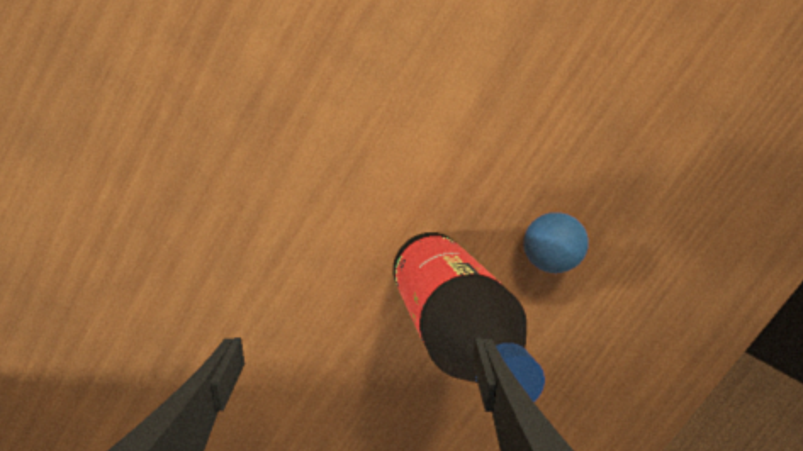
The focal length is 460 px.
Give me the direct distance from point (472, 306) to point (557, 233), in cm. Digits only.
13.6

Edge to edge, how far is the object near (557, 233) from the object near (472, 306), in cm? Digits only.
4.6

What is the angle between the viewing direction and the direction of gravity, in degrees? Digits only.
16

